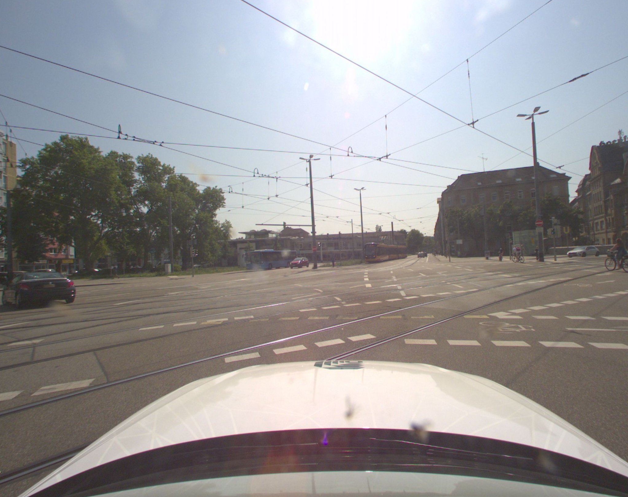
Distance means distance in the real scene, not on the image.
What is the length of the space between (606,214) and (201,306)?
9607 cm

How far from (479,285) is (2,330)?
48.9ft

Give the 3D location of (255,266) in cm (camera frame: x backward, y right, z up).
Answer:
(-4339, -822, -252)

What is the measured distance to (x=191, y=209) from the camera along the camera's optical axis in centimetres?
5268

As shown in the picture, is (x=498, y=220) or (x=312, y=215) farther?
(x=498, y=220)

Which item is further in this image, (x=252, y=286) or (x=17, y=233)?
(x=17, y=233)

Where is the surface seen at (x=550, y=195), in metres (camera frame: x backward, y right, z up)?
(-52.22, 44.04, 9.62)

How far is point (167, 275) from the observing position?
3790cm

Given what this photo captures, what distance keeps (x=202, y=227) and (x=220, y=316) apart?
2023 inches

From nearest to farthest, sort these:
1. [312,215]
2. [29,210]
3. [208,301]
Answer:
[208,301]
[312,215]
[29,210]

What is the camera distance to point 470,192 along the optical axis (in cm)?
6601

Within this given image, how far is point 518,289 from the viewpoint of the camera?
9660 mm

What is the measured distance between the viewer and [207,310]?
914 centimetres

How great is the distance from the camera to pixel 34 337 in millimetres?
7107

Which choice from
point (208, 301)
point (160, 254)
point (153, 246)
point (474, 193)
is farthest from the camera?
point (474, 193)

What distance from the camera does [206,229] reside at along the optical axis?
56.9 metres

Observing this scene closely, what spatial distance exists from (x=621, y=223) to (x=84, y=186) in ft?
322

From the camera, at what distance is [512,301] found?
7684mm

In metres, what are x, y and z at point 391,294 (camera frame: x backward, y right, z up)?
(-10.27, 2.75, -1.60)

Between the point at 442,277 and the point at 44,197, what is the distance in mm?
49106

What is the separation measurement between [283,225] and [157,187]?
76.0 ft

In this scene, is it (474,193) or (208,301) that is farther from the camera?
(474,193)

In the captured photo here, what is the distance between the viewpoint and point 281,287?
15676mm
